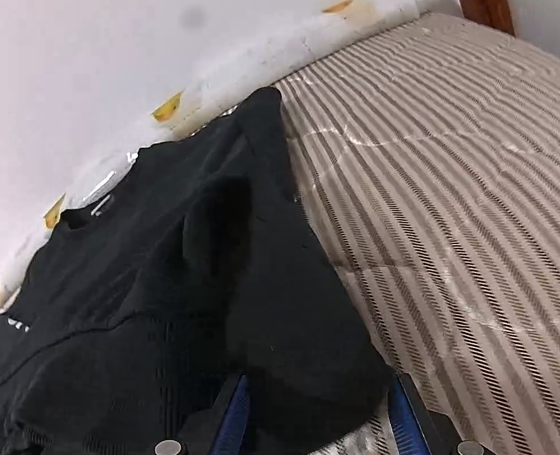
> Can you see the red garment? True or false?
false
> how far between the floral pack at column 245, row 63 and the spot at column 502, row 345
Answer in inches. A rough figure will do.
floral pack not found
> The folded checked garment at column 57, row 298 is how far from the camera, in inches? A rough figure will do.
no folded checked garment in view
